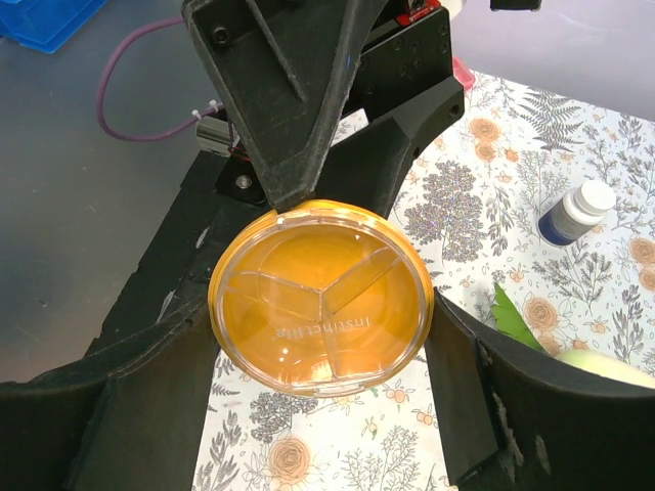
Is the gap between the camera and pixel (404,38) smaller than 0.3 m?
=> yes
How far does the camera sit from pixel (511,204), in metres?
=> 0.535 m
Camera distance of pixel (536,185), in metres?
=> 0.551 m
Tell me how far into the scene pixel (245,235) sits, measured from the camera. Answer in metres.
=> 0.121 m
